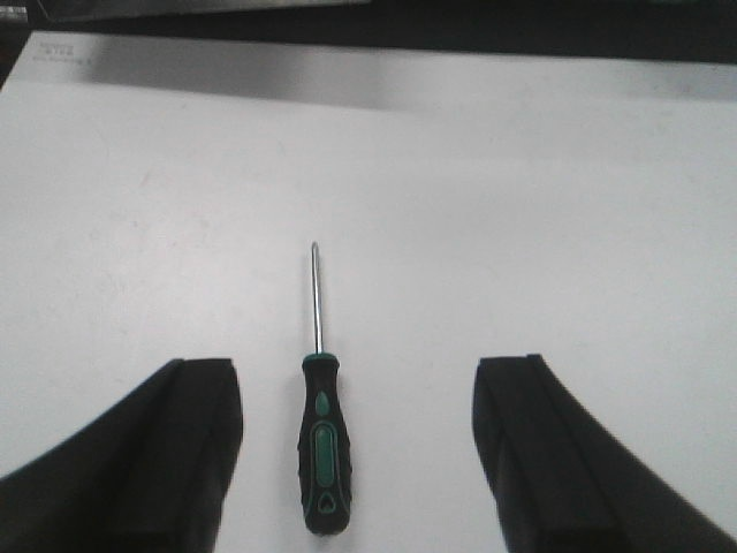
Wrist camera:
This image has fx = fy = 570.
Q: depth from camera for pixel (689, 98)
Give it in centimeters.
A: 59.3 centimeters
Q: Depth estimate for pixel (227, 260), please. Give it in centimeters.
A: 44.7 centimeters
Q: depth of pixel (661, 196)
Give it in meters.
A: 0.514 meters
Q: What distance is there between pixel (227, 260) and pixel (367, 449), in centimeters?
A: 18.0 centimeters
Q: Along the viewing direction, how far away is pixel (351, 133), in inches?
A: 21.1 inches
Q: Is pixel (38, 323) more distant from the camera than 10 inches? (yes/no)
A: Yes
